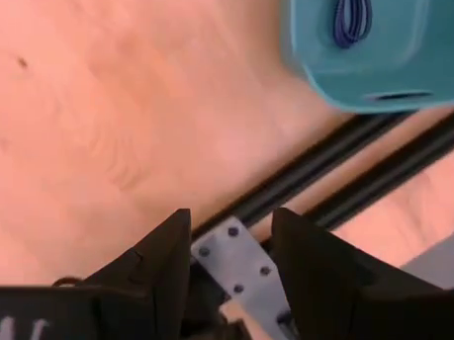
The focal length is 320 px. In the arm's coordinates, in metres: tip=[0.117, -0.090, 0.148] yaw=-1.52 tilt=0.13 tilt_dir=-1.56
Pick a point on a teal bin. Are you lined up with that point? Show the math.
Teal bin: at (431, 59)
Going straight down, the gripper lands at: (187, 120)
Gap right in the image ≈ 0.175 m
Gap up in the image ≈ 0.047 m
Image right, in the arm's axes = (cos(yaw), sin(yaw)) = (cos(-1.52), sin(-1.52)) = (0.051, -0.999)
Image up, in the arm's axes = (-sin(yaw), cos(yaw)) = (0.999, 0.051)
Move = gap right * image right + gap up * image up = 0.175 * (0.051, -0.999) + 0.047 * (0.999, 0.051) = (0.056, -0.172) m
Goal = tip + move = (0.117, -0.090) + (0.056, -0.172) = (0.173, -0.262) m
Length of the move = sqrt(0.056^2 + (-0.172)^2) = 0.181 m
Lined up (within 0.02 m)? 0.181 >= 0.02, so no
